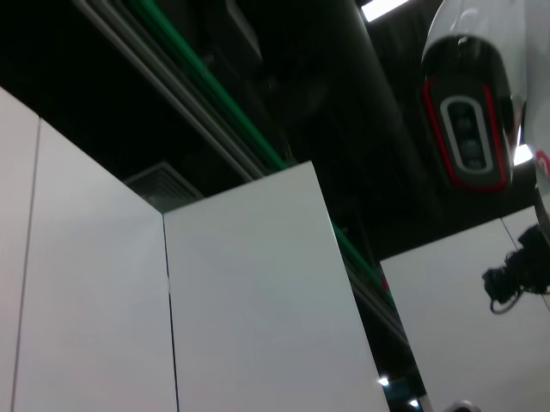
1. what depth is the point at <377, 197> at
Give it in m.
3.53 meters
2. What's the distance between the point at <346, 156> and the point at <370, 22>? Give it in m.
0.83 meters
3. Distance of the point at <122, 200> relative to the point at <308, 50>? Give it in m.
1.90 meters
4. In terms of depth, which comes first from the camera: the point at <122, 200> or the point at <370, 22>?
The point at <122, 200>
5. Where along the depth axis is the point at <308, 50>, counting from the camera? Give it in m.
2.69 meters
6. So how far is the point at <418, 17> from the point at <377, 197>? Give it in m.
1.23 meters
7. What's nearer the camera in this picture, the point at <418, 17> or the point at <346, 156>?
The point at <418, 17>
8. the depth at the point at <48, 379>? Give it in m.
0.68 meters
